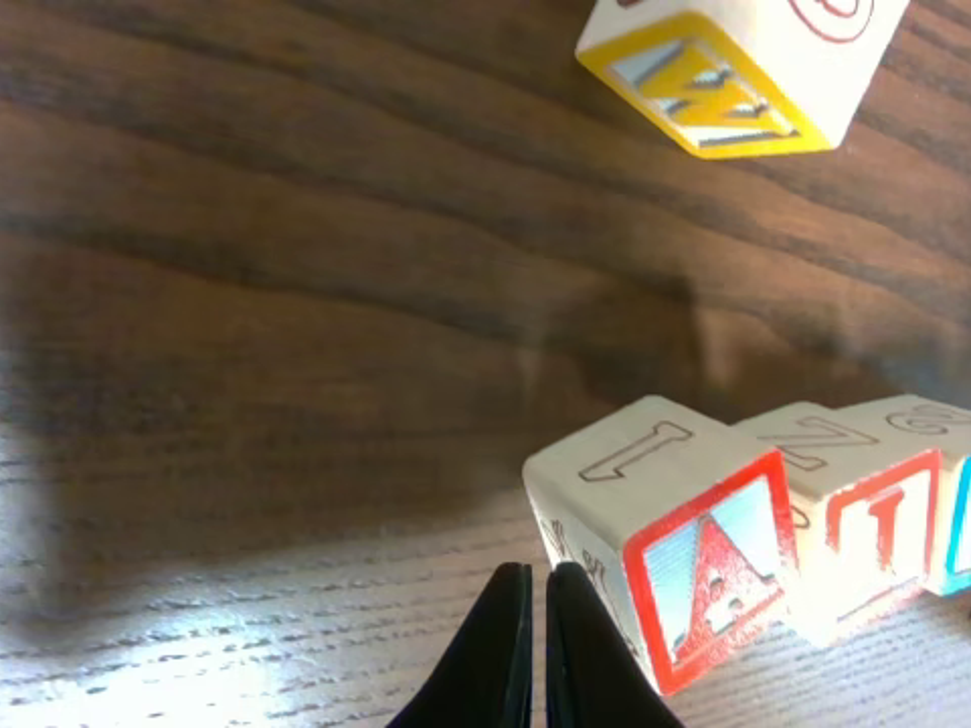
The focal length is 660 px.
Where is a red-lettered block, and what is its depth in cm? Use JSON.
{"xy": [864, 478], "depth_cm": 10.7}
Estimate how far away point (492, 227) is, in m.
0.100
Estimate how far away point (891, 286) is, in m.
0.146
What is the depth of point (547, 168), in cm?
10.2
